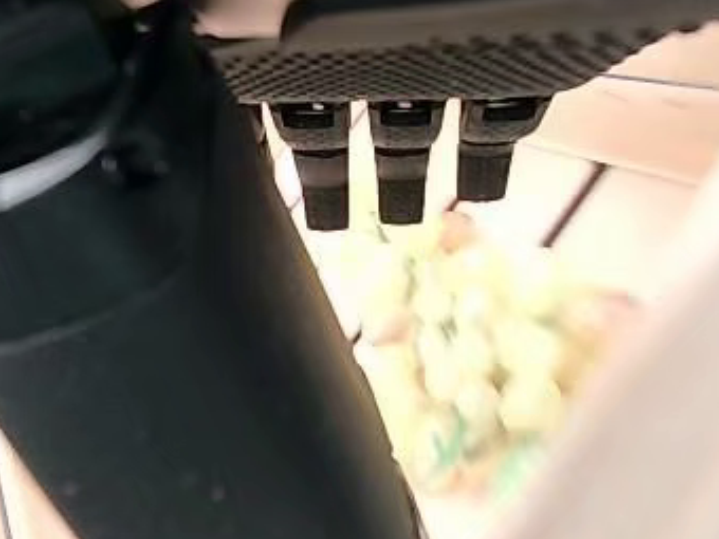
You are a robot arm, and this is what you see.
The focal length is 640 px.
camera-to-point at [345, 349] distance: 81 mm
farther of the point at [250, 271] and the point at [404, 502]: the point at [404, 502]
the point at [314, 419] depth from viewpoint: 73 mm
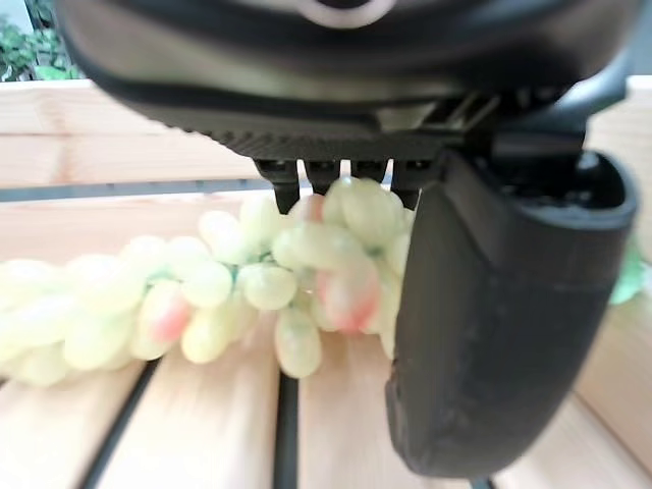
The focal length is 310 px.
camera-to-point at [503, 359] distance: 54 mm
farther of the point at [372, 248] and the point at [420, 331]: the point at [372, 248]
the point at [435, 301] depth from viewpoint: 63 mm
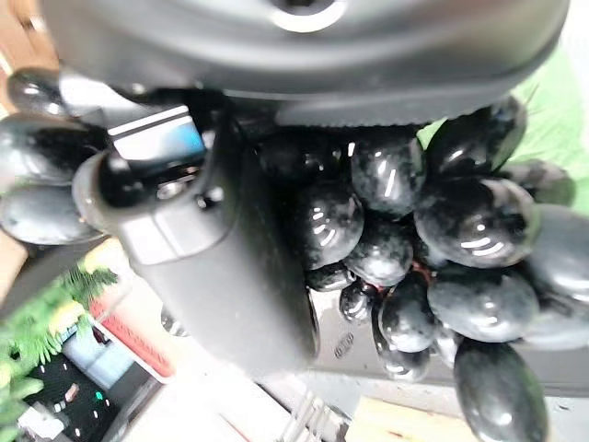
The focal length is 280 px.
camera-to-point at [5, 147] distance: 69 mm
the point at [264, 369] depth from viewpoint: 82 mm
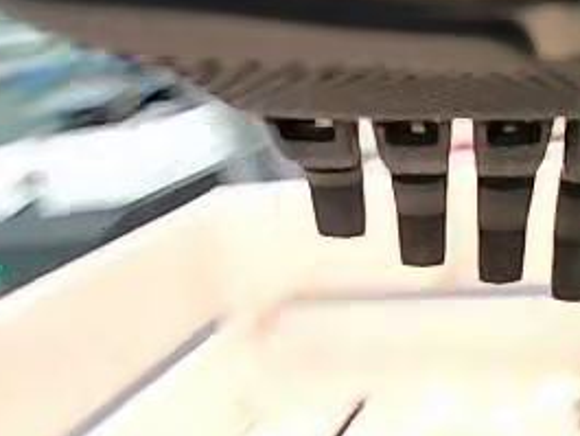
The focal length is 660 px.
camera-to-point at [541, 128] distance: 84 mm
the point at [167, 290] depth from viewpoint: 369 mm
